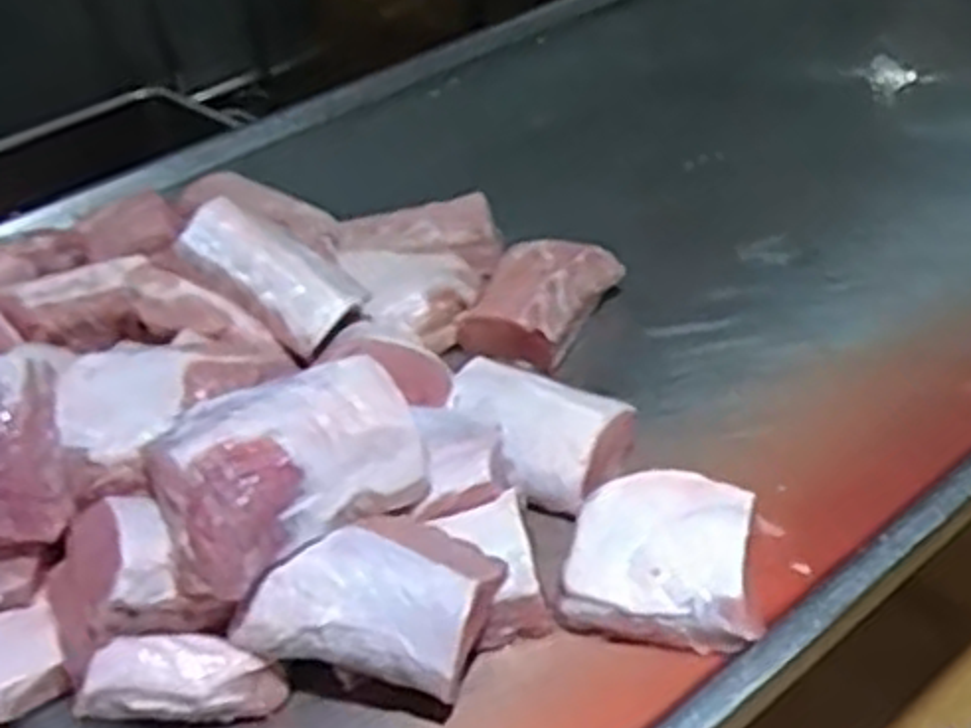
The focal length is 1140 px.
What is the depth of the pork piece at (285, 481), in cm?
84.7
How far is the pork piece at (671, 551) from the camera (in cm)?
89.7
